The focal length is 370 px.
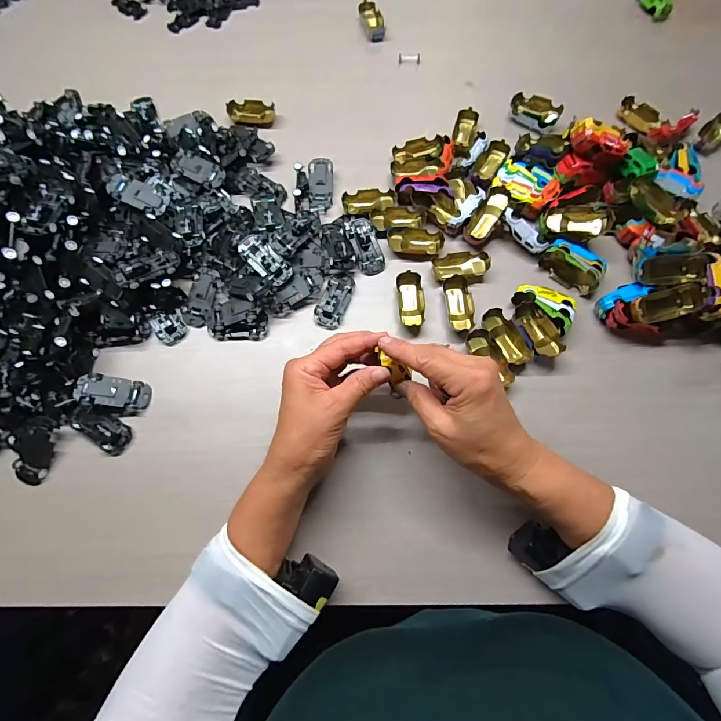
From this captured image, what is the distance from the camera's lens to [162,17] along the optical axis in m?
0.576

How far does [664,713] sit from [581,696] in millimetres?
42

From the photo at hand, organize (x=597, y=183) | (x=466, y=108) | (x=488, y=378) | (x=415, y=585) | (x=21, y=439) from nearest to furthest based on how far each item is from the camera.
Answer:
(x=488, y=378) → (x=415, y=585) → (x=21, y=439) → (x=597, y=183) → (x=466, y=108)

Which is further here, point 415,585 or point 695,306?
point 695,306

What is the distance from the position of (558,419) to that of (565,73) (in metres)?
0.516

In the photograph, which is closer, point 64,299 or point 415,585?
point 415,585

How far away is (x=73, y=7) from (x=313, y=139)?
469 mm

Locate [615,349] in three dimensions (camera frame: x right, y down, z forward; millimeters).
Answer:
(275, -12, 404)

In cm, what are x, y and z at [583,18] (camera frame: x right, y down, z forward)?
(34.4, -52.8, 57.8)

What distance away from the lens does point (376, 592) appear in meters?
0.333

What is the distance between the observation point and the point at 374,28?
554mm

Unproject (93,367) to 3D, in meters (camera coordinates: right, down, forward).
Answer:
(-0.283, 0.008, 0.398)

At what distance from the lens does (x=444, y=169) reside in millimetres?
455

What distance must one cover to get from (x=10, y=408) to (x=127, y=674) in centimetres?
26.6

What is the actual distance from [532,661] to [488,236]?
1.285ft

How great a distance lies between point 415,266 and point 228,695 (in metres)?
0.416

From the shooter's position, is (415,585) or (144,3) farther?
(144,3)

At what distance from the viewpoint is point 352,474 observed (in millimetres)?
362

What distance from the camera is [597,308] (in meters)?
0.409

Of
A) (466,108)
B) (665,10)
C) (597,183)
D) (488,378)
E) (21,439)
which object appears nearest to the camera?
(488,378)

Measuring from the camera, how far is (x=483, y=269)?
16.84 inches

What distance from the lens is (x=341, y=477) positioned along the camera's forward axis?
360 mm

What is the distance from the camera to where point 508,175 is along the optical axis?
443 millimetres
